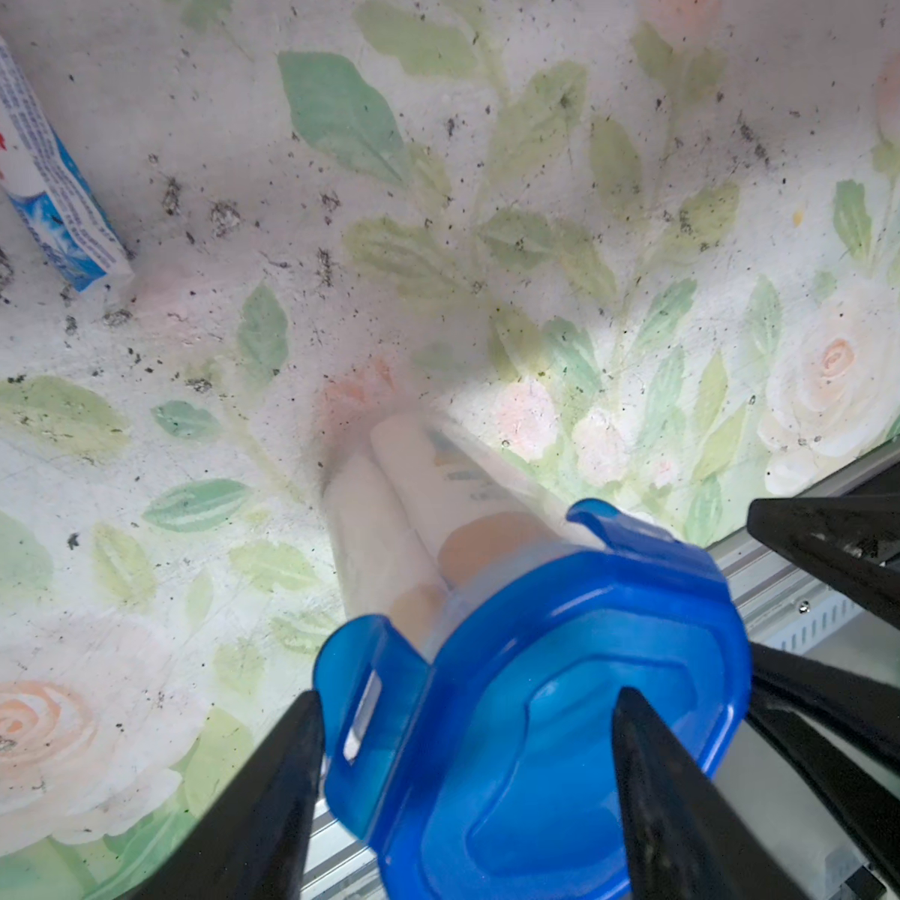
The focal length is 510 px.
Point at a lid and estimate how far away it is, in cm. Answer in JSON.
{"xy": [467, 742], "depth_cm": 9.0}
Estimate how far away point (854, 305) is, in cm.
31.6
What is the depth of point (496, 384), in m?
0.234
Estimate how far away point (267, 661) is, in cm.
22.6
